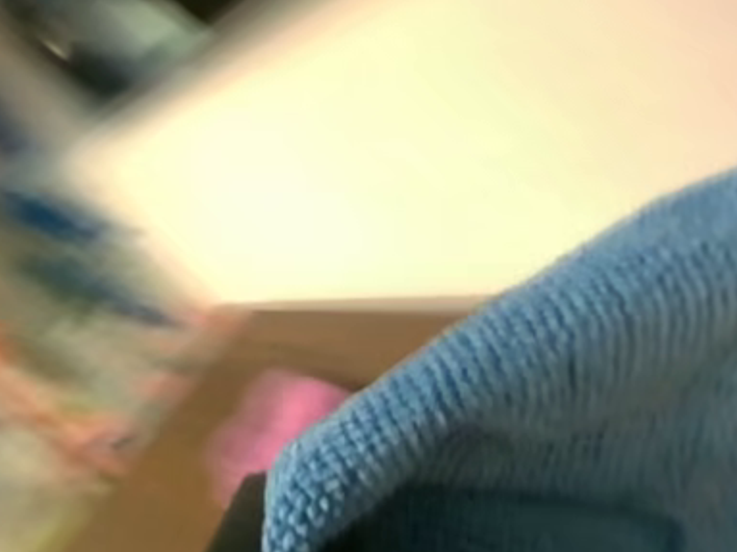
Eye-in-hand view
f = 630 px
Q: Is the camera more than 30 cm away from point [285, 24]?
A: Yes
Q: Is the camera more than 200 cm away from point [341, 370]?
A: No
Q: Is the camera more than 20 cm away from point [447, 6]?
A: Yes
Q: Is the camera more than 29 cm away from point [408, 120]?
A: Yes
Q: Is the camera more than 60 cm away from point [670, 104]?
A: No
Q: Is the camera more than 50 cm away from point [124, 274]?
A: Yes
